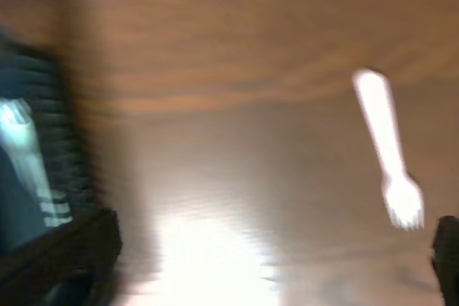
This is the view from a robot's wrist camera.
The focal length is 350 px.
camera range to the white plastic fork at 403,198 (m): 0.347
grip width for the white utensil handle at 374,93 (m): 0.029
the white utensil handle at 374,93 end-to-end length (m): 0.109
